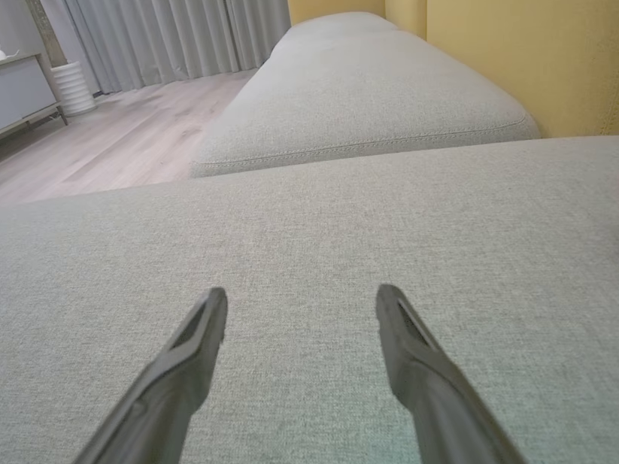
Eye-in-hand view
Q1. Which of the spot at (177, 398) and the spot at (403, 230) is at the front, depth-wise?
A1. The nearer one is the spot at (177, 398).

Q2. Say the depth of the spot at (372, 260). In mm, please.
A2. I'd say 229mm.

Q3. Quick one: the spot at (405, 338) or the spot at (227, 186), which is farther out from the camera?
A3. The spot at (227, 186) is the farther one.

Q4. How far off is the spot at (496, 285) from whoever took this picture (mm)?
A4. The depth is 200mm.

Q5. In the actual world, the spot at (177, 398) is how far from the spot at (86, 377) (mm)?
A5. Best guess: 147mm.

Q6. distance from camera to the spot at (86, 377) (mm)?
A6. About 181mm from the camera.

